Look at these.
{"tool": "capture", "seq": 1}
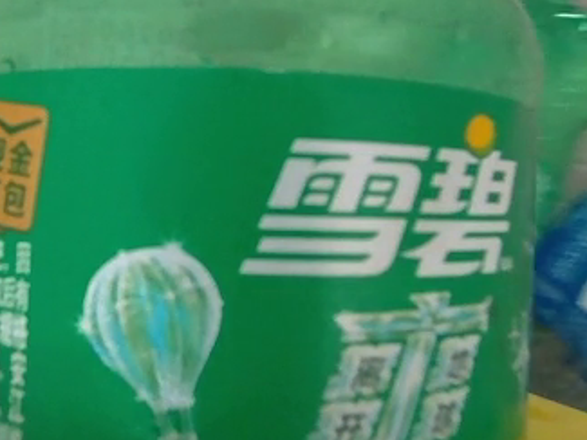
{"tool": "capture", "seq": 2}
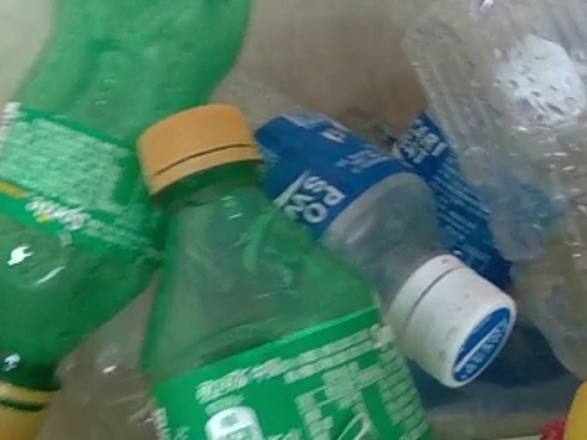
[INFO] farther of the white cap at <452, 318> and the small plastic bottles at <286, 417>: white cap
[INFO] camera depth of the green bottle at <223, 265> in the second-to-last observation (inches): 2
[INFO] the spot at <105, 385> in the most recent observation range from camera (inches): 9
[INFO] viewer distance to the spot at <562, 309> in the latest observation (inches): 8
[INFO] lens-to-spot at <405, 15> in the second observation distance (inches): 8
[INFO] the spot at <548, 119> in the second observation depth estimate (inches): 8
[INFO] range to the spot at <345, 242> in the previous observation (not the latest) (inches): 2
